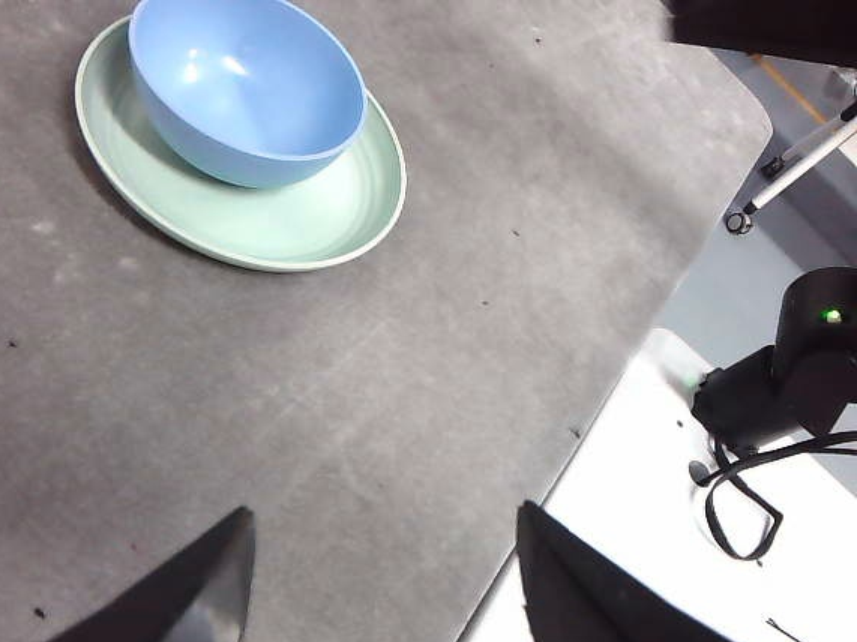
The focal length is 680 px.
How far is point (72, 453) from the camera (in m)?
0.306
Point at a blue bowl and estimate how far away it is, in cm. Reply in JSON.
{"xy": [248, 86], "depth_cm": 45.2}
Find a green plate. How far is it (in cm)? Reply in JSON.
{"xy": [321, 221], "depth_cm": 43.2}
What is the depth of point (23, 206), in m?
0.350
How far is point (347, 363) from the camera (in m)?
0.395
